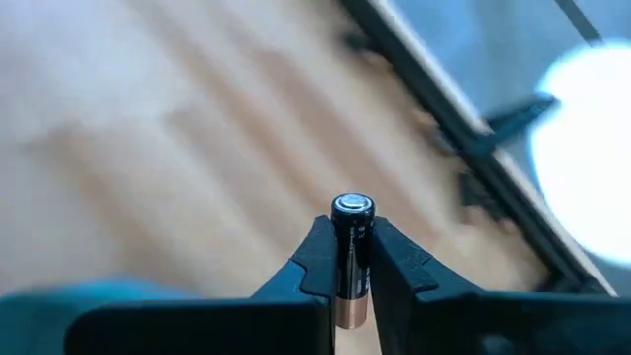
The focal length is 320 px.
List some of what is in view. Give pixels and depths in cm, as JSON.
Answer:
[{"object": "battery", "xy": [351, 246], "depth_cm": 9.3}]

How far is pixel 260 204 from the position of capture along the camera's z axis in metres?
0.27

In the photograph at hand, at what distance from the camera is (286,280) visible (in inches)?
2.53

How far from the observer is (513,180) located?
0.917ft

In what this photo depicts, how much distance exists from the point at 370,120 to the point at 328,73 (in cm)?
5.5

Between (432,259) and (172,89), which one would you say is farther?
(172,89)

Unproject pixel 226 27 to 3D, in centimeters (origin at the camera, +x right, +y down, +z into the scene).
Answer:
(-8.1, -12.7, 26.9)

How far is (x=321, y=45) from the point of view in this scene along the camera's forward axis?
281 mm

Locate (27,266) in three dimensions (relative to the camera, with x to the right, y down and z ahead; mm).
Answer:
(-219, 66, 235)

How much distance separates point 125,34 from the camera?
0.842 feet

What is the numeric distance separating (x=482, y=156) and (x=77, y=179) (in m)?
0.33

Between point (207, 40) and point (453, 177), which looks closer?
point (207, 40)

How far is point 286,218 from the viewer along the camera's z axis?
267mm

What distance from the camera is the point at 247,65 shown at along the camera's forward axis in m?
0.27

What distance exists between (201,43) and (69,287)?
216 millimetres

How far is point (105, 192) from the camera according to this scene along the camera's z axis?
24.7 centimetres

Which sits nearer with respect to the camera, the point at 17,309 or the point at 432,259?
the point at 432,259

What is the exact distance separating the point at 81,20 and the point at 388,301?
12.31 inches
